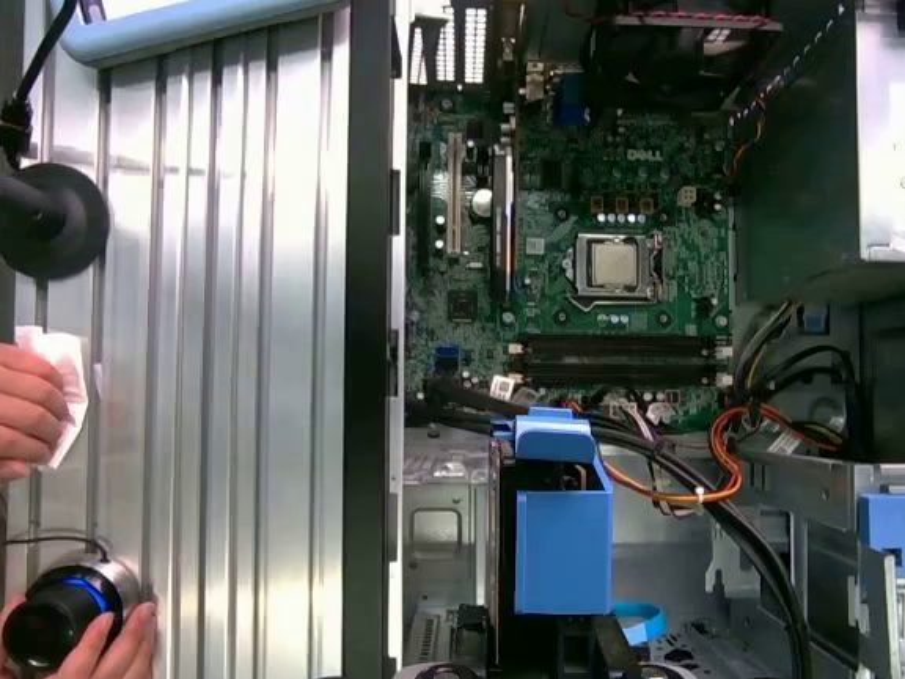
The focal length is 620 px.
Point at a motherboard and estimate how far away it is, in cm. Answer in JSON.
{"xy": [571, 236], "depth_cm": 44.9}
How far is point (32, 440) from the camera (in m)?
0.399
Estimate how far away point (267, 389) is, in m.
0.449
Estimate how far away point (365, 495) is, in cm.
28.1
